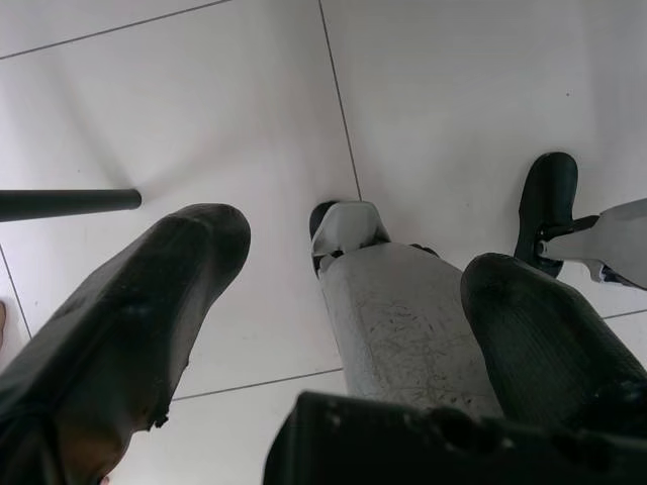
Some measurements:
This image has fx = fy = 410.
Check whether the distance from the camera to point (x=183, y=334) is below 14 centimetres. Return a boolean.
true
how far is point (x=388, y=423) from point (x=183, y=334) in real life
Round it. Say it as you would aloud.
four centimetres
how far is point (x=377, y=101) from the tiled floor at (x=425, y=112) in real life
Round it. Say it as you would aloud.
seven centimetres
